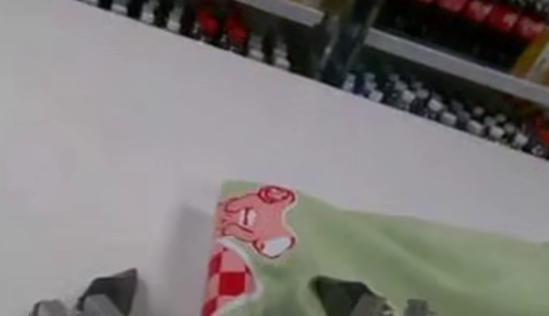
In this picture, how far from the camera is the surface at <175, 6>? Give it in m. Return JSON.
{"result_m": 1.358}
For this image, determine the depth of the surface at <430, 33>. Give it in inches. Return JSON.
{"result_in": 52.7}
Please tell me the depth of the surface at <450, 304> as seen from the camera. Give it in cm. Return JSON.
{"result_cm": 34.5}
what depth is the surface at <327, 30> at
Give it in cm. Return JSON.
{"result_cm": 122.0}
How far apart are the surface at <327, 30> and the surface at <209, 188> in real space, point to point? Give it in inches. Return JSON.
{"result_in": 37.5}
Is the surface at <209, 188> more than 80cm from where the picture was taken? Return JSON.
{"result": false}
